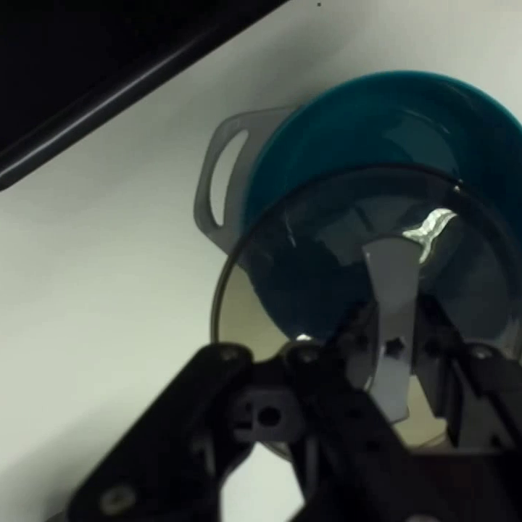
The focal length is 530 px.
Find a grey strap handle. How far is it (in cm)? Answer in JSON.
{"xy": [258, 122], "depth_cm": 18.7}
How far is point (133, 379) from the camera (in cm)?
31.4
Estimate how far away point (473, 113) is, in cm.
19.8
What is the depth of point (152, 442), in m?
0.096
